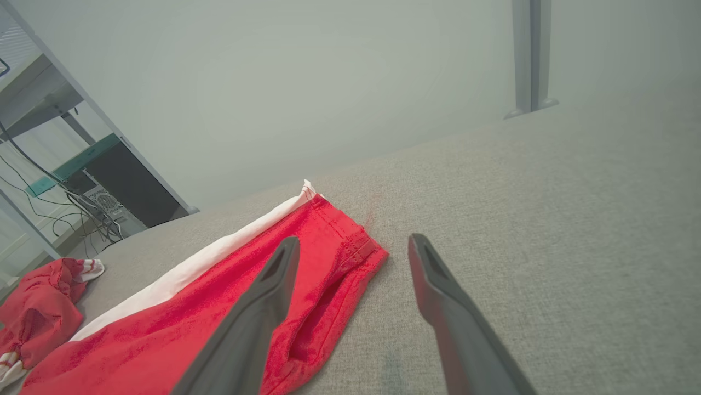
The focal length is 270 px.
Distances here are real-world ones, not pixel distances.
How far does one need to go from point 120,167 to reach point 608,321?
169.7 centimetres

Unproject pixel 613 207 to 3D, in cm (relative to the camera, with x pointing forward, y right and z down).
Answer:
(16.9, 17.1, -0.9)

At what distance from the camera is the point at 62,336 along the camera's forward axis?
0.940ft

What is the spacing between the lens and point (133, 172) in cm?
133.2

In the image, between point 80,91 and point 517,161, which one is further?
point 80,91

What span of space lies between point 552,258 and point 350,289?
12.6 centimetres

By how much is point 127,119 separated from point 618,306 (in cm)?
93.9

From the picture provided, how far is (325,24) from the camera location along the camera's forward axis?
499 mm

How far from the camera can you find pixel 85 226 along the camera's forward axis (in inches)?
64.13

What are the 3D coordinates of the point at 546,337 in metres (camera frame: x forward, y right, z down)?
(0.130, 0.096, 0.058)

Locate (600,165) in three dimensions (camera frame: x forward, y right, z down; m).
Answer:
(0.201, 0.192, -0.042)

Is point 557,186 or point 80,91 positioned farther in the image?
point 80,91

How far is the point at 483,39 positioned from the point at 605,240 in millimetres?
488

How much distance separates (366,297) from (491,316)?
7.8 cm

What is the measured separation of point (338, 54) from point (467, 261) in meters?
0.511

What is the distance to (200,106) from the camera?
0.630 metres

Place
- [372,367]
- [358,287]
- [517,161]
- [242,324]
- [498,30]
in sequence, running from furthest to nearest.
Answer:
1. [498,30]
2. [517,161]
3. [358,287]
4. [372,367]
5. [242,324]

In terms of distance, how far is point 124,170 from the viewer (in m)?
1.278

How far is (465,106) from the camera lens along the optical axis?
56.4 cm

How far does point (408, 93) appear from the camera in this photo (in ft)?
1.839

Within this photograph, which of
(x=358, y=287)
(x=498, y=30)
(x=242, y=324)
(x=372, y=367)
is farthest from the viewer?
(x=498, y=30)

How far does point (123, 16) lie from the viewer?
517 millimetres

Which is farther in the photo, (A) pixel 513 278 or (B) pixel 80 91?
(B) pixel 80 91
